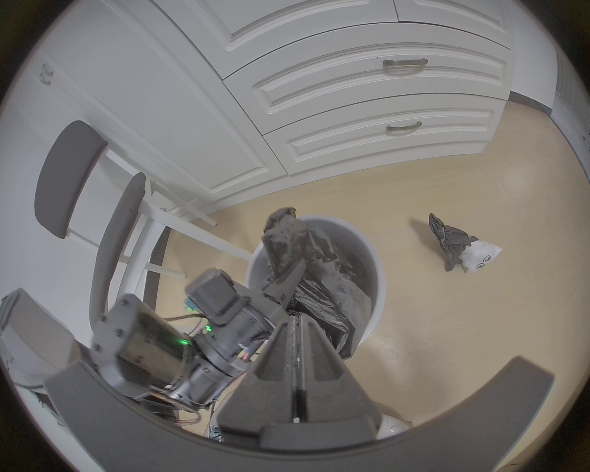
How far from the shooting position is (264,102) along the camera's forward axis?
31.2 cm

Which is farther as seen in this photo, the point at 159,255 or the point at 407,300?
the point at 159,255

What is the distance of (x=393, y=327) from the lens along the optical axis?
1.099 feet

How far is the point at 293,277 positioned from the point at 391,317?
345mm

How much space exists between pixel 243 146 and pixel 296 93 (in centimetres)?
22.3

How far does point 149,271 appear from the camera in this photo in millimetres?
815

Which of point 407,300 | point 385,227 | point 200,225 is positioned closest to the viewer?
point 407,300

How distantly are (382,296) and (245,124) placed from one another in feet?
1.61

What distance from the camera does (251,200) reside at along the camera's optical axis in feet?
2.34

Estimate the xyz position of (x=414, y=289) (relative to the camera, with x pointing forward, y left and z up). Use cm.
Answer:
(34.7, -31.7, -13.8)

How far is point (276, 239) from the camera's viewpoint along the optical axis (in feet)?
0.54

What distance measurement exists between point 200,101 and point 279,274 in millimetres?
453

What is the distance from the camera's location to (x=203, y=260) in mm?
713

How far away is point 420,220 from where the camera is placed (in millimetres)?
399

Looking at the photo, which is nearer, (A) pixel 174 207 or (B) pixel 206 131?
(B) pixel 206 131

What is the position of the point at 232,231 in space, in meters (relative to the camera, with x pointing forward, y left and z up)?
(0.696, 0.282, 0.024)

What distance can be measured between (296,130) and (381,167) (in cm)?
33.4

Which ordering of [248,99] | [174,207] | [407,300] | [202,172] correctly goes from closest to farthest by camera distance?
[248,99] < [407,300] < [202,172] < [174,207]

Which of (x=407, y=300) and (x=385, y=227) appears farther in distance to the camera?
(x=385, y=227)

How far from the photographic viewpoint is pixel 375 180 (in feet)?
1.65

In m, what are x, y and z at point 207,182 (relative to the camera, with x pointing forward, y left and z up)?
(0.574, 0.350, 0.218)

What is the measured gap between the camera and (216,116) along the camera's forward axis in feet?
1.09

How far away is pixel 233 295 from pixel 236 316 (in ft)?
0.07
